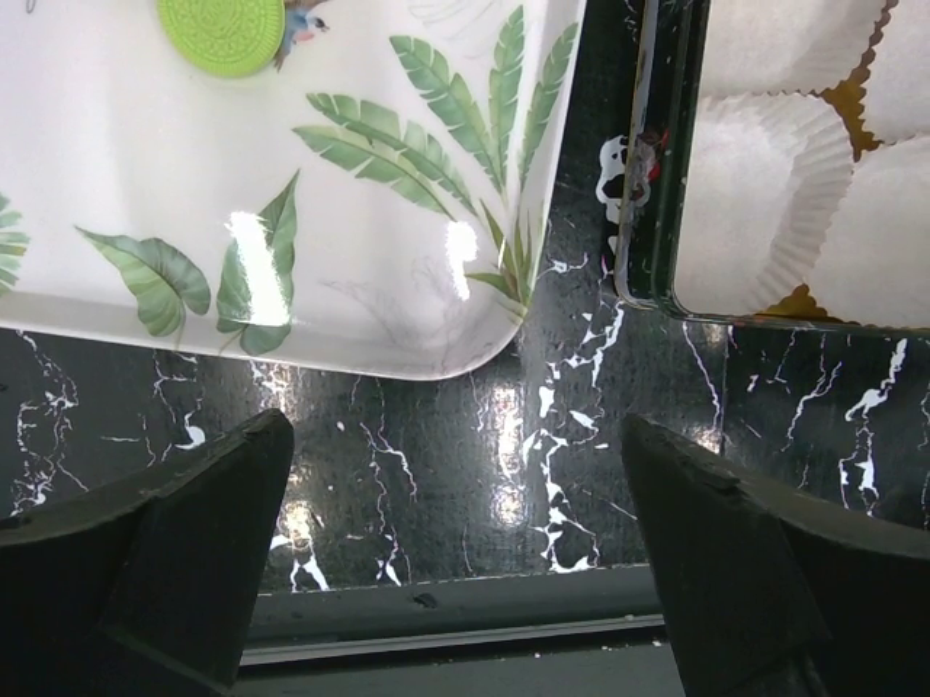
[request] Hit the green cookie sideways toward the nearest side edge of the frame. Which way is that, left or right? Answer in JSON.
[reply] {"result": "left"}
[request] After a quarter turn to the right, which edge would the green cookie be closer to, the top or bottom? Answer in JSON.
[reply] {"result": "top"}
